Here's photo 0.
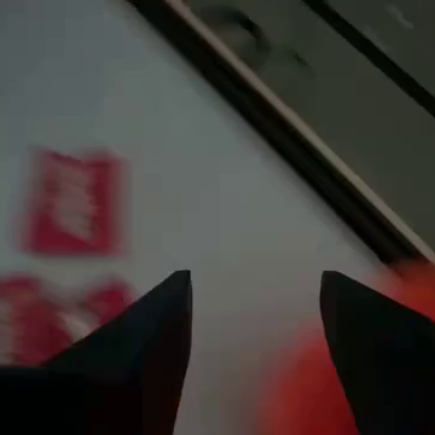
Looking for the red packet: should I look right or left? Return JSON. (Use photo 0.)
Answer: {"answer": "left"}
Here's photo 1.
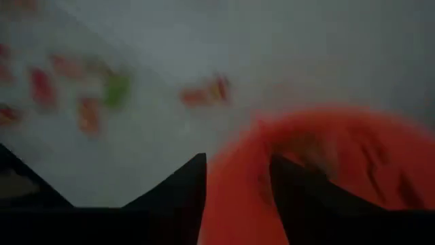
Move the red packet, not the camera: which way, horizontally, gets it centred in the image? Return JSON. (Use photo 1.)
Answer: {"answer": "right"}
